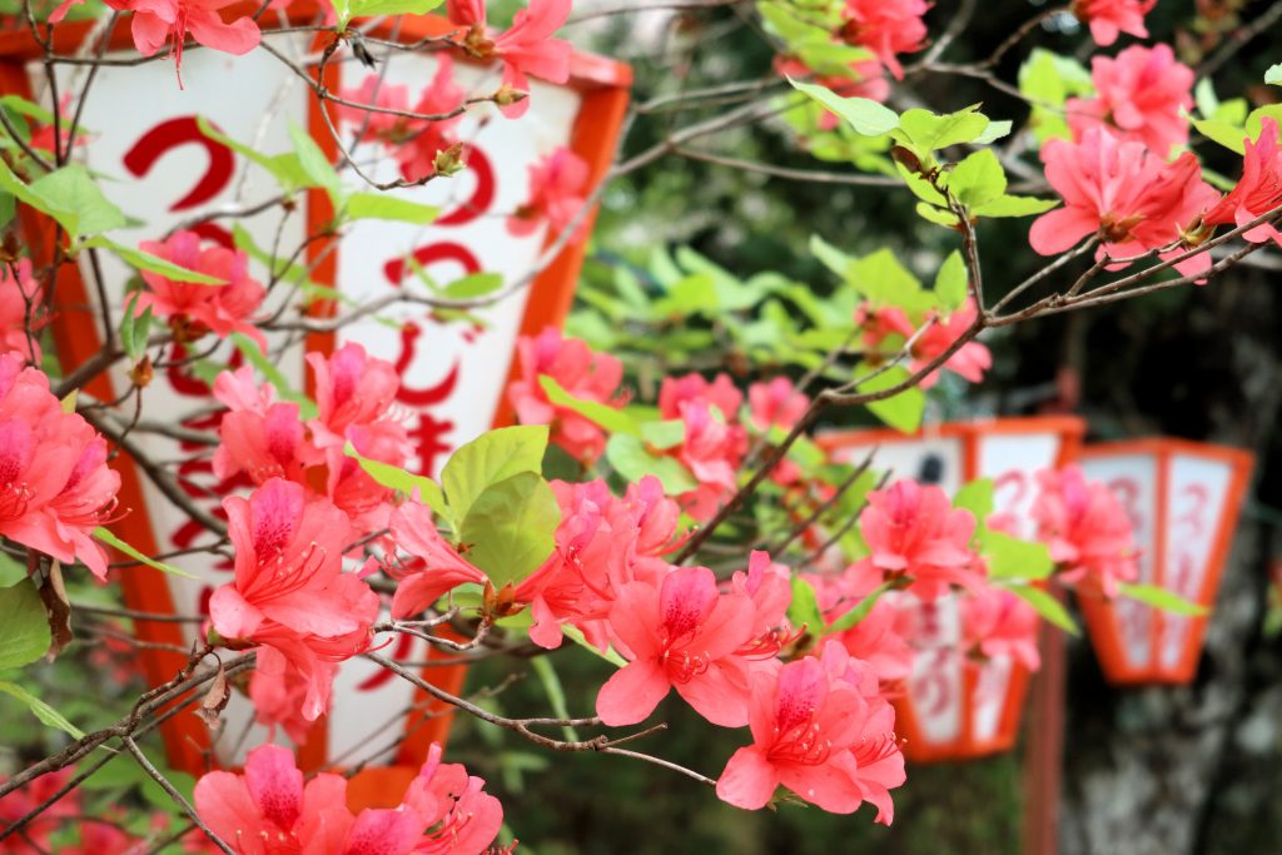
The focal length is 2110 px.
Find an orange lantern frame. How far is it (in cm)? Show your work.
Position in the image: (969, 675)
Endpoints: (962, 759), (972, 423)
Size in the image = sqrt((972 - 962)^2 + (759 - 423)^2) = 336 px
Real size ≈ 50.2 cm
Depth = focal length * real size / size in the image = 2110 * 50.2 / 336 = 315.2 cm
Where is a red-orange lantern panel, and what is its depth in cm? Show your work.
Position in the image: (1169, 551)
Endpoints: (1143, 682), (1184, 441)
Size in the image = sqrt((1184 - 1143)^2 + (682 - 441)^2) = 244 px
Real size ≈ 41.5 cm
Depth = focal length * real size / size in the image = 2110 * 41.5 / 244 = 358.9 cm
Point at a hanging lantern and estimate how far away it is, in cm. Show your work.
Position in the image: (942, 660)
Endpoints: (954, 757), (972, 422)
Size in the image = sqrt((972 - 954)^2 + (757 - 422)^2) = 335 px
Real size ≈ 49.8 cm
Depth = focal length * real size / size in the image = 2110 * 49.8 / 335 = 313.7 cm
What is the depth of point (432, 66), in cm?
214.9
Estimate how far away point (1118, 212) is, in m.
1.86
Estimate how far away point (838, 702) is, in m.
1.73
